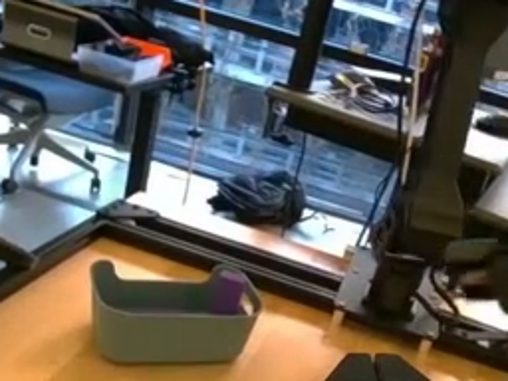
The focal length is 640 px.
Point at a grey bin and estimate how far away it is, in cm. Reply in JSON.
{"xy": [155, 324], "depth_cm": 56.4}
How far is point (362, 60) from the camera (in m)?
3.264
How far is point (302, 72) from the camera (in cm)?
123.9
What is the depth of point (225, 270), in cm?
65.3
